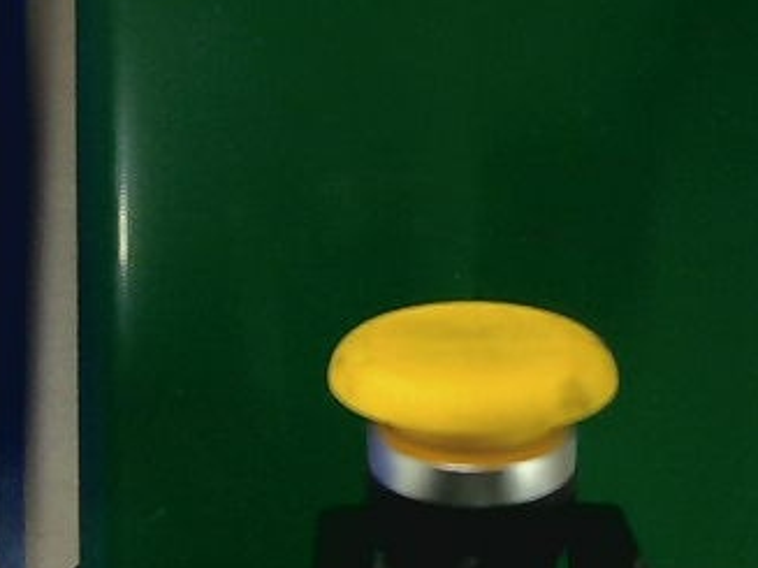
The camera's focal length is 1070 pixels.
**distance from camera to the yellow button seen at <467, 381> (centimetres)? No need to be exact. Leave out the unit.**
14

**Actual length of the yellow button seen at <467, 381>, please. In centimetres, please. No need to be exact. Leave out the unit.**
4

